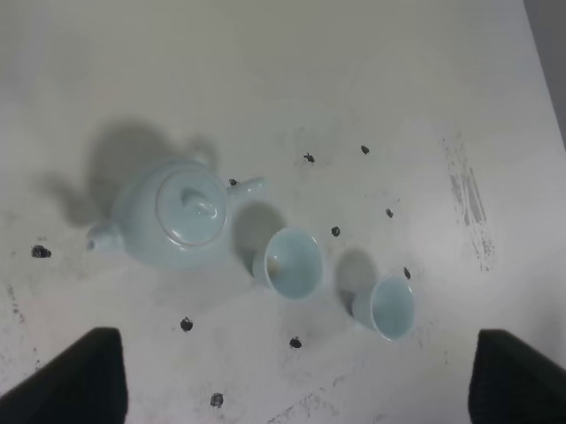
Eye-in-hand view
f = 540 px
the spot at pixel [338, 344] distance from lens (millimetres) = 479
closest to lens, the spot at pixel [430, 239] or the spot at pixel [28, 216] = spot at pixel [28, 216]
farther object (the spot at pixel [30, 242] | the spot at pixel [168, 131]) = spot at pixel [168, 131]
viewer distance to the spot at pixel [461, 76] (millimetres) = 654
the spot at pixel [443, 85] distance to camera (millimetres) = 630
